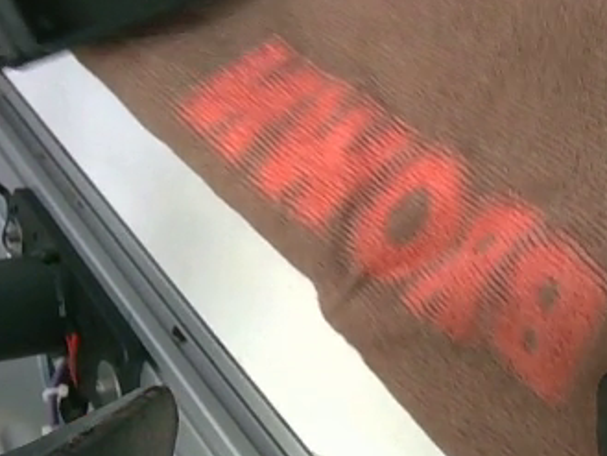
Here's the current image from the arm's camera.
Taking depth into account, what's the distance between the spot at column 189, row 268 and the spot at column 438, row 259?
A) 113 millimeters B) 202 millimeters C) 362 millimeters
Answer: B) 202 millimeters
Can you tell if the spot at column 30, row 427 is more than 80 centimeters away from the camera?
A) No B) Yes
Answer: A) No
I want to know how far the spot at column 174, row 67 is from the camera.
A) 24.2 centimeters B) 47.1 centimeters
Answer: A) 24.2 centimeters
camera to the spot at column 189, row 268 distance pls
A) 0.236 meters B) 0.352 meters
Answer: B) 0.352 meters
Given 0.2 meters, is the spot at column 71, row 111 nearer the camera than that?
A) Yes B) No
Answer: B) No
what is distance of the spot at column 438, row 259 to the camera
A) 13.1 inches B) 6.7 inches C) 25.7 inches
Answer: B) 6.7 inches
